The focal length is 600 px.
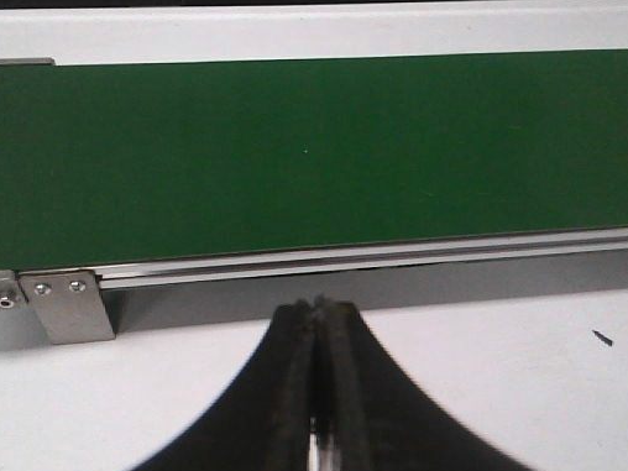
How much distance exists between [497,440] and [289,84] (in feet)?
0.777

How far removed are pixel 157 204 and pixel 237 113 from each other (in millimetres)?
81

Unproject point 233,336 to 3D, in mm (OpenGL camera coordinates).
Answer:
(-46, -58, -351)

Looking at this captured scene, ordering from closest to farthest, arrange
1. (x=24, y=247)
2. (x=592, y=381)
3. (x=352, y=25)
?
(x=24, y=247), (x=592, y=381), (x=352, y=25)

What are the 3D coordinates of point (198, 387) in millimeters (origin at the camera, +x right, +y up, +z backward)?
(-62, -82, -331)

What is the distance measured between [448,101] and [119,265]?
22.1 cm

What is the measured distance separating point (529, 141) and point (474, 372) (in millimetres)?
140

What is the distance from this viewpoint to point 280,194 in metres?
0.326

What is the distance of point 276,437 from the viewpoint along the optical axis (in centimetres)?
7.4

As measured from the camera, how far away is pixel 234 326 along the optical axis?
35.5 cm

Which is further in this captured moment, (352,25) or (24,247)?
(352,25)

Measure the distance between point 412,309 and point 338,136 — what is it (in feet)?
0.373

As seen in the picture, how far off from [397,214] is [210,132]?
0.118 meters

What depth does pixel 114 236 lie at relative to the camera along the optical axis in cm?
30.1

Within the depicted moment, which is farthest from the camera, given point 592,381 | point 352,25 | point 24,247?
point 352,25

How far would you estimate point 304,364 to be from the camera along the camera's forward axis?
0.097 metres

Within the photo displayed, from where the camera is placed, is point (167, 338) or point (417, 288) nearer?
point (167, 338)

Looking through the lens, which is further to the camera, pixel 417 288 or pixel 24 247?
pixel 417 288

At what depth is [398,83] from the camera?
0.386 m

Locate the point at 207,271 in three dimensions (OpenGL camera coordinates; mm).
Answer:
(-54, -18, -305)

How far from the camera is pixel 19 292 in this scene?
29.1cm

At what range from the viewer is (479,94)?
0.386 meters

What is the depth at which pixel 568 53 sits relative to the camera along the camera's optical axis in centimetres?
41.8
